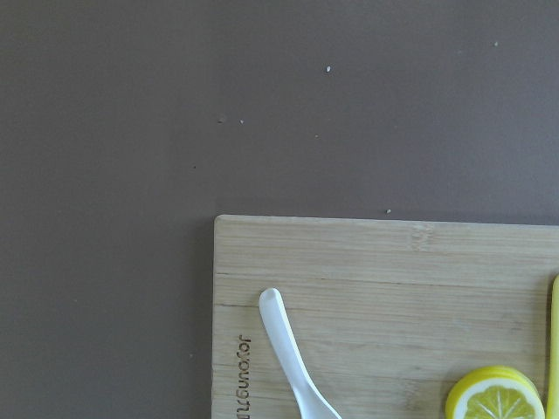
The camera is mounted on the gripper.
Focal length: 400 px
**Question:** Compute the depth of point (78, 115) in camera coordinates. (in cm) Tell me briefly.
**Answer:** 30.8 cm, roughly.

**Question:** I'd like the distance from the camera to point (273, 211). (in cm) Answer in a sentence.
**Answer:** That's 29.9 cm.

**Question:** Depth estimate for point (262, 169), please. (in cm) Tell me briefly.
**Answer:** Depth: 29.8 cm.

